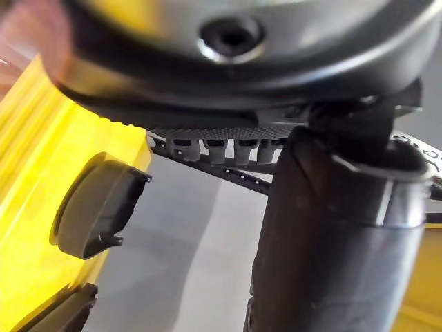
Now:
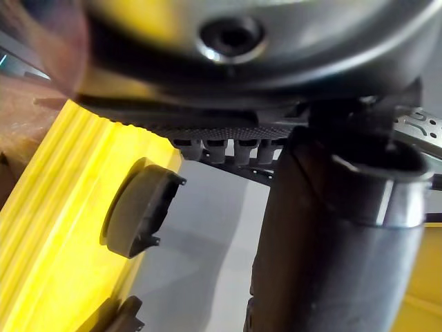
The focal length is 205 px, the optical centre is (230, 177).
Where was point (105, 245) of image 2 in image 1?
[56, 245]
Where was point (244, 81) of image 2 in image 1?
on the gripper
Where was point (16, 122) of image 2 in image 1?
out of view
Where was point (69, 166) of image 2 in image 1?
[8, 161]
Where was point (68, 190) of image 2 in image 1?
[6, 188]
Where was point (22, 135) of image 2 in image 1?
out of view
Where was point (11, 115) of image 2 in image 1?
out of view
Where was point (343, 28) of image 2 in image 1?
on the gripper
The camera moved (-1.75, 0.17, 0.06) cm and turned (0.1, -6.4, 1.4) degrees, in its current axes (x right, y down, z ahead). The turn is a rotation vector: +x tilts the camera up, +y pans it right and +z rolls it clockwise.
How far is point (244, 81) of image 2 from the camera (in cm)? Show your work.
Match in image 1: it moves with the camera, so can't triangulate
Estimated depth: about 4.6 cm
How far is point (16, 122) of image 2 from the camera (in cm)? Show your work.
Match in image 1: out of view, so can't triangulate
Estimated depth: about 33.1 cm
